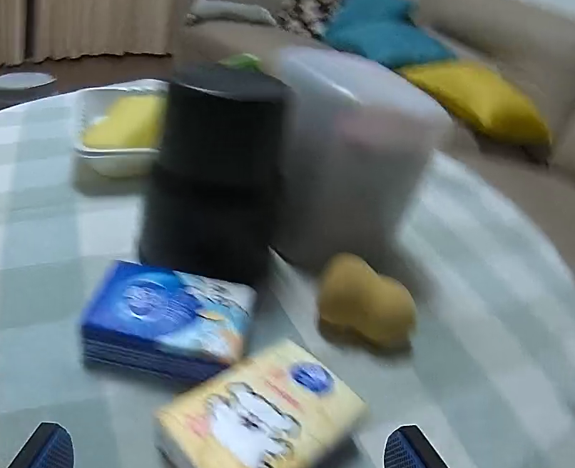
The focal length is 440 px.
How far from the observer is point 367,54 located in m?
1.385

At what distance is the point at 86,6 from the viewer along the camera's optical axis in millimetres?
2360

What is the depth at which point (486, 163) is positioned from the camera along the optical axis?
3.054 feet

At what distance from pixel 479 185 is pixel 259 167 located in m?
0.397

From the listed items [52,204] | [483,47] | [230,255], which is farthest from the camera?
[483,47]

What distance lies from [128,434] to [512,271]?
0.342 metres

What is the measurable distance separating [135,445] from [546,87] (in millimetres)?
1495

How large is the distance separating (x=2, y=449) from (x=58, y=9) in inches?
115.71

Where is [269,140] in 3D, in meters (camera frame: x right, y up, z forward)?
(-0.008, 0.047, 0.216)

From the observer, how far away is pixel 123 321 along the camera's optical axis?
0.594ft

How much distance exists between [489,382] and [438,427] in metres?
0.059

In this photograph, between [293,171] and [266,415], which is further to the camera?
[293,171]

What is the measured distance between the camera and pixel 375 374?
0.224m

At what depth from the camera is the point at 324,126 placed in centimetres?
24.3

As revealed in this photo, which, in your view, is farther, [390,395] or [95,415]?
[390,395]

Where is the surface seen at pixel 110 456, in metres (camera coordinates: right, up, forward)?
(-0.070, -0.089, 0.151)

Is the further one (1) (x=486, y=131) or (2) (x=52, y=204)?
(1) (x=486, y=131)

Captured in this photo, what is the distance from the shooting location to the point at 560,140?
117.1 cm

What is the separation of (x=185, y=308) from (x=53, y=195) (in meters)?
0.182

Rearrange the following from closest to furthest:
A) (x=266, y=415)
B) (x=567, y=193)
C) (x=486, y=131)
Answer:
(x=266, y=415) < (x=567, y=193) < (x=486, y=131)

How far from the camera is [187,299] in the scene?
20.0 cm

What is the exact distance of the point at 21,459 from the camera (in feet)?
0.251

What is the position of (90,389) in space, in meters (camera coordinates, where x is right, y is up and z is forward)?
(-0.088, -0.068, 0.175)
